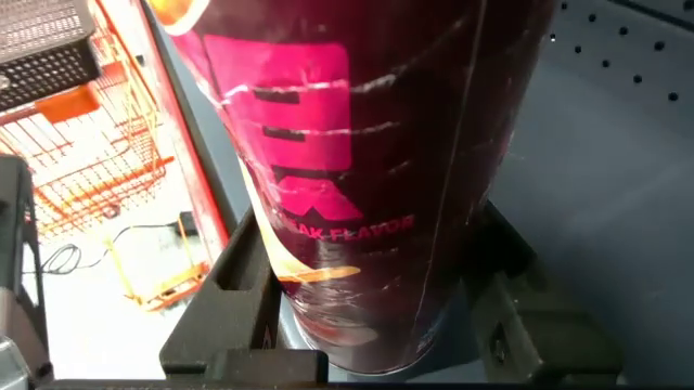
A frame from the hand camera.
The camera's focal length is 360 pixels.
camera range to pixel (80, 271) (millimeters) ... 1238
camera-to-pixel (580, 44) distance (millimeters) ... 273
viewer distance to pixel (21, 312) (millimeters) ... 305
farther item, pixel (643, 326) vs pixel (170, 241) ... pixel (170, 241)
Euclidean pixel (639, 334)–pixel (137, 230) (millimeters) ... 1437
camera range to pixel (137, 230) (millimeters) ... 1285
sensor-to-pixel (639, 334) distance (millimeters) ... 176
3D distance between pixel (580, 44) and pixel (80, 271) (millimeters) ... 1527
